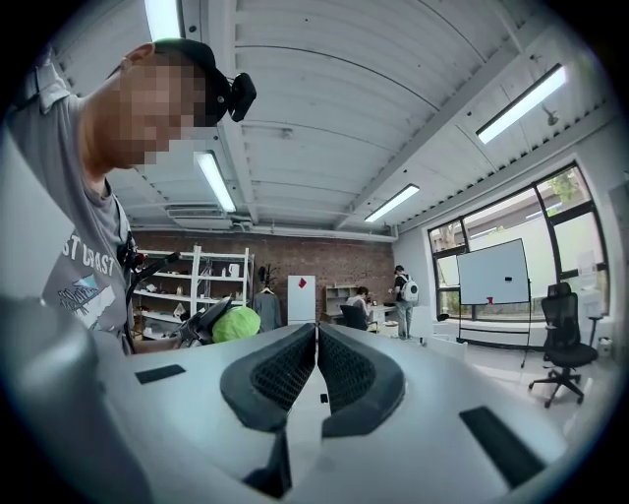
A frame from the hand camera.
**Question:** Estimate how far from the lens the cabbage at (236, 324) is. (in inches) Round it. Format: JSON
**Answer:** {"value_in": 9}

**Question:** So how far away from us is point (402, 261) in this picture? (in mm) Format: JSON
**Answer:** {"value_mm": 3861}

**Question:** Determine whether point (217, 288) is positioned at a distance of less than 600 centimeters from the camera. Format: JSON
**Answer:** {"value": true}

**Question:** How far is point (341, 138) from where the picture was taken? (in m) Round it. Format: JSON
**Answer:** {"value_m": 1.43}

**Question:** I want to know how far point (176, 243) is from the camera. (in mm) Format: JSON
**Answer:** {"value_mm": 2876}

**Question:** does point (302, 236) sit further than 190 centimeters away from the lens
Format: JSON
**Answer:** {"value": true}

